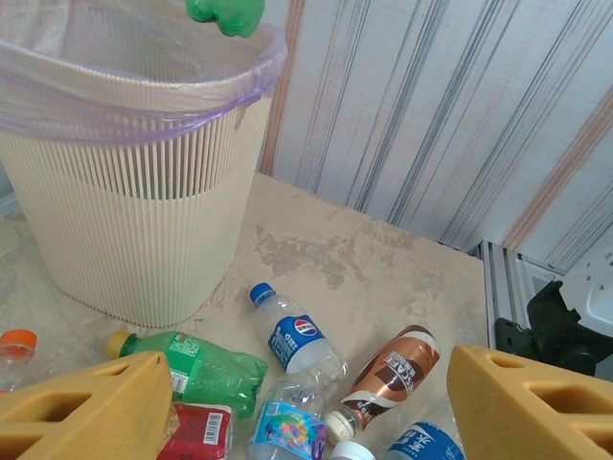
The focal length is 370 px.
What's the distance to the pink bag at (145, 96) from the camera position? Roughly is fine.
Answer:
25 centimeters
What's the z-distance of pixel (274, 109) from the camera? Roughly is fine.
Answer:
75 centimeters
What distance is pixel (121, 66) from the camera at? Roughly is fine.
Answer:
46 centimeters
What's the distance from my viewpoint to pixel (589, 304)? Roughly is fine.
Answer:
38 centimeters
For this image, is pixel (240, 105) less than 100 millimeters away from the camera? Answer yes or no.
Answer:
no
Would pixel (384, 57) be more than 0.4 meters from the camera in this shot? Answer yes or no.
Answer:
yes
